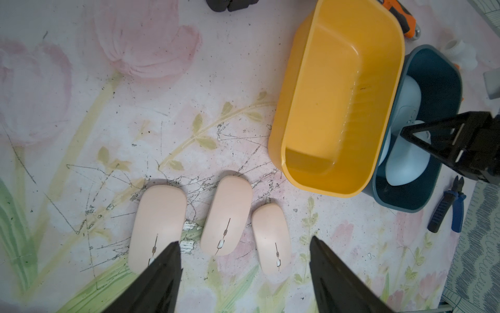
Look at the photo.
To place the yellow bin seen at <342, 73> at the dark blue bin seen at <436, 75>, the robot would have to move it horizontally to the right in the image.
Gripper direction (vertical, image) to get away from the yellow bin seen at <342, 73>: down.
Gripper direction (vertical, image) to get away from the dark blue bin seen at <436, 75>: down.
